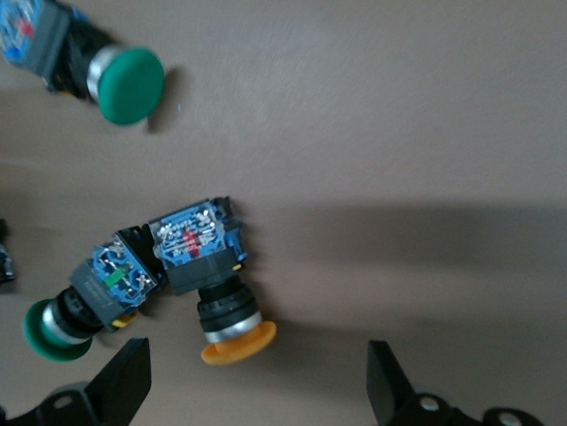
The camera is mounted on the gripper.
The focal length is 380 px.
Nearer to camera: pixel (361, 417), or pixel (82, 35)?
Pixel (82, 35).
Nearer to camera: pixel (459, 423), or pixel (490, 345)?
Pixel (459, 423).
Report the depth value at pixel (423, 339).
Pixel (423, 339) sits about 18.4 cm away.
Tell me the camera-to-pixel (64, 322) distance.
Looks like 18.1 cm.
